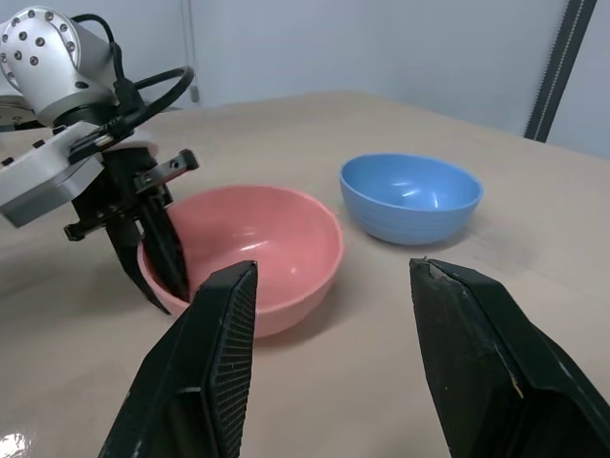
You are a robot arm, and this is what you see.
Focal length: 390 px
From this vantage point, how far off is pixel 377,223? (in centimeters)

About 31.5 centimeters.

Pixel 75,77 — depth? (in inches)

About 9.1 inches.

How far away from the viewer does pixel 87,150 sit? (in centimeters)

About 19.7 centimeters.

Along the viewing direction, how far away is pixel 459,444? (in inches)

About 2.8 inches.

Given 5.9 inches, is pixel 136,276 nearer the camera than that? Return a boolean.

False

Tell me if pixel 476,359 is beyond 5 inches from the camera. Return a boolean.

False

